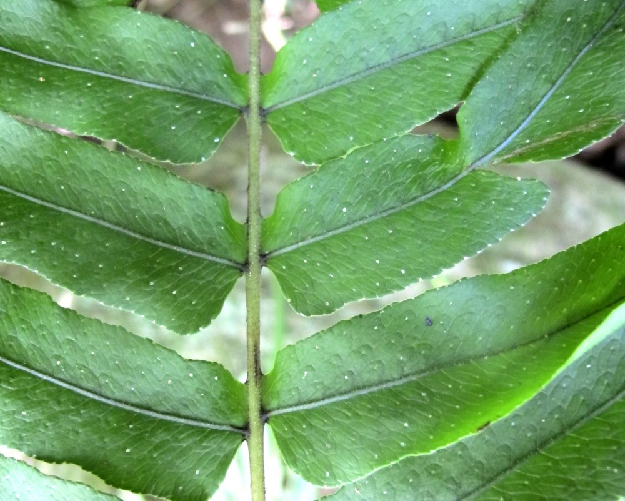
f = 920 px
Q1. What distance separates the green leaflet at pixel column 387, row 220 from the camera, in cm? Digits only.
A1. 14.8

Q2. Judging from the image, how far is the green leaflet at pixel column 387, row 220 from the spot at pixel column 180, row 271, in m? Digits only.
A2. 0.035

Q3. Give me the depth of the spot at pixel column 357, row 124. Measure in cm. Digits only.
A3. 15.0

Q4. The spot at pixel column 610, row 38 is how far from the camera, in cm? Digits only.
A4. 14.1

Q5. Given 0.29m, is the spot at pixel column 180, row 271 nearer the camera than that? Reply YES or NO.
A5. YES

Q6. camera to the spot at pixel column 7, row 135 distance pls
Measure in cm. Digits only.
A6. 14.9

